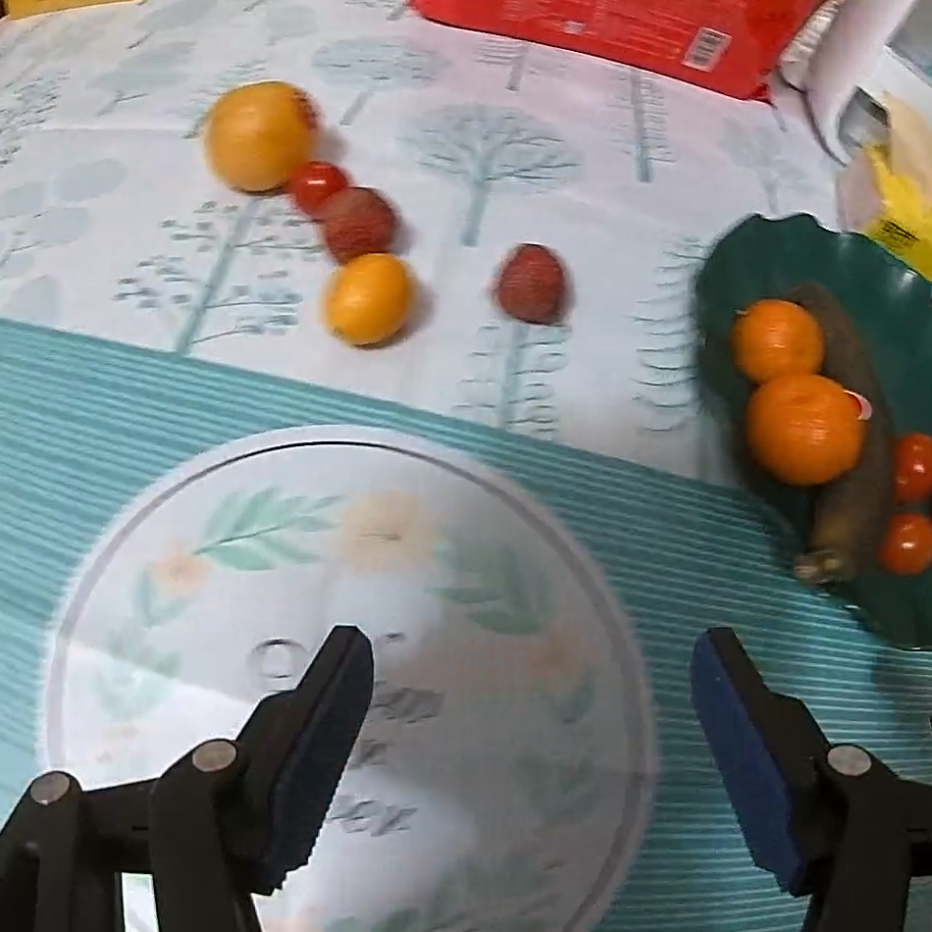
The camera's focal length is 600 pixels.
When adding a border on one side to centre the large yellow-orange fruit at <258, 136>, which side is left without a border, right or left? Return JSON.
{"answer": "right"}

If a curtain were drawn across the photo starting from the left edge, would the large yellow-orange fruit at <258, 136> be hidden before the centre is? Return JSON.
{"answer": "yes"}

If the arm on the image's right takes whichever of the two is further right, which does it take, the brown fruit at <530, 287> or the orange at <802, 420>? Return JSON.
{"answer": "the orange"}

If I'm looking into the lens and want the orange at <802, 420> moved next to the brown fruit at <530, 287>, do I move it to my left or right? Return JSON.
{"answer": "right"}

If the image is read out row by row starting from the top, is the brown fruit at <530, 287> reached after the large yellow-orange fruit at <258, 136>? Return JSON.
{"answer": "yes"}

